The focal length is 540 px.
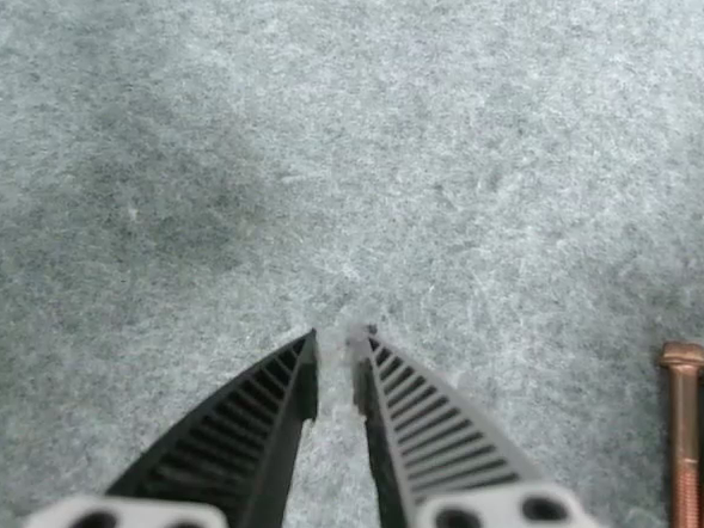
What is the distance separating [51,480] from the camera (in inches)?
7.36

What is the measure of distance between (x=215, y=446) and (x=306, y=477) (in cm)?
11.3

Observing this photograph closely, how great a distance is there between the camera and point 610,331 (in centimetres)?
22.8

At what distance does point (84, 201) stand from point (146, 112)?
4.7 centimetres

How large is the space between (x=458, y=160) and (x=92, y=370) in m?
0.174

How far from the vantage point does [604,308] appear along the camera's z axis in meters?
0.230

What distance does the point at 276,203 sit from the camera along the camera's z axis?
0.747 ft

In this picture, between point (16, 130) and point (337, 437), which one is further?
point (16, 130)

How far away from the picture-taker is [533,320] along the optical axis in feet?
0.737

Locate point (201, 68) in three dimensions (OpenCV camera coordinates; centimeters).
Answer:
(-6.8, -8.8, 24.4)

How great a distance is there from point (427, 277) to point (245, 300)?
2.96 inches

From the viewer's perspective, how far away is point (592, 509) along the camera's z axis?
0.673 feet

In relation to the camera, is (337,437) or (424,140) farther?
(424,140)

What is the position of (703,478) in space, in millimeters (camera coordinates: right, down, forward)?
(137, 83, 209)

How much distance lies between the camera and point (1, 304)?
203mm

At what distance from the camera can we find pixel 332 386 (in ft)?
0.680

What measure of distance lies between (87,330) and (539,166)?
0.203 m

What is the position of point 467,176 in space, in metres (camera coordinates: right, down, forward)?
(0.052, -0.039, 0.242)

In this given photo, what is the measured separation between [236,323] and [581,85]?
0.656 feet

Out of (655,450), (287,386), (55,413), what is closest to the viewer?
(287,386)

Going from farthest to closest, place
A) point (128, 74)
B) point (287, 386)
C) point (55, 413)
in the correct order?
point (128, 74) → point (55, 413) → point (287, 386)

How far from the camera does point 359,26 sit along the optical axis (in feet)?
0.855

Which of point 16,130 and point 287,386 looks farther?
point 16,130
